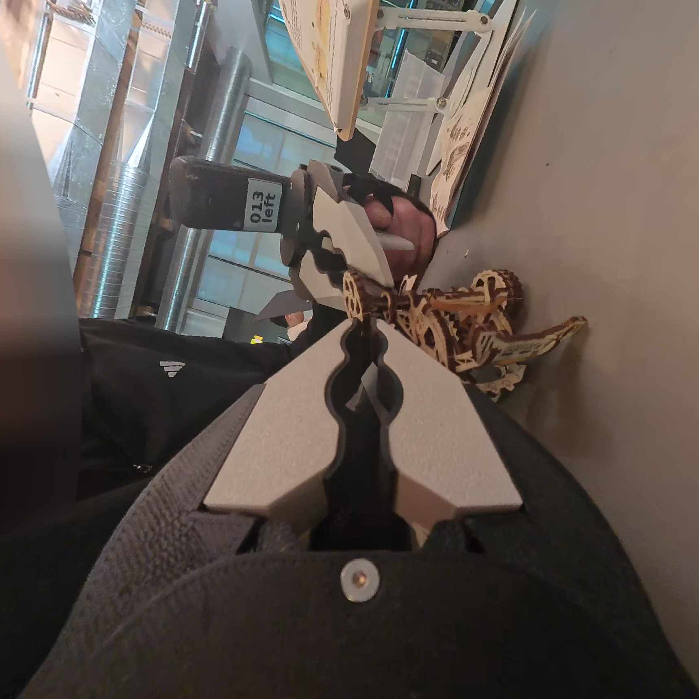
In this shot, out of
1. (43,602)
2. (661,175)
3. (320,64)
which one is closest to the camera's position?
(661,175)

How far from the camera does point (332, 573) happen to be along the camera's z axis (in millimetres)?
50

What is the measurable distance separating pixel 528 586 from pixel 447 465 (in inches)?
1.01

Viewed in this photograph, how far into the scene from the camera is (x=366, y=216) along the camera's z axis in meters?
0.192

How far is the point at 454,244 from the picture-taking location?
1.092 ft

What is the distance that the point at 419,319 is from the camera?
0.504 feet

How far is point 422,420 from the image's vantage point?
3.21 inches

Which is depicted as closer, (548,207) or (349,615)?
(349,615)

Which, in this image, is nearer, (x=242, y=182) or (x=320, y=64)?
(x=242, y=182)

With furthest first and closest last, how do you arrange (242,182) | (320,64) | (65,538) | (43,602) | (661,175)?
1. (320,64)
2. (242,182)
3. (65,538)
4. (43,602)
5. (661,175)

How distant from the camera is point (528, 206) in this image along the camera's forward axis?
21.1cm

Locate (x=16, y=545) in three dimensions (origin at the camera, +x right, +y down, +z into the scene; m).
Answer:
(-0.184, 0.109, 0.191)

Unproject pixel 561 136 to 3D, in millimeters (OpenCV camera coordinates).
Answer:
(131, -130, 196)

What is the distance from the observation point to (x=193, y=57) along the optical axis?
3467mm

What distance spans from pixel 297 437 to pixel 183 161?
22.4cm

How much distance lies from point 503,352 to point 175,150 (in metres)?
5.026

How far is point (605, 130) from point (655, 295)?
4.18 inches

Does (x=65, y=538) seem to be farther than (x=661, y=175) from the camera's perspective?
Yes

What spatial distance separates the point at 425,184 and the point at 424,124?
25.9cm

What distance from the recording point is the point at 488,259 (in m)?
0.245

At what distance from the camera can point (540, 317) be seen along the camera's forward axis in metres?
0.165

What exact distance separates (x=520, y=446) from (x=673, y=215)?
10.8 cm

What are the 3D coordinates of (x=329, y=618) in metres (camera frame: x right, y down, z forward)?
(-0.003, 0.037, 0.045)
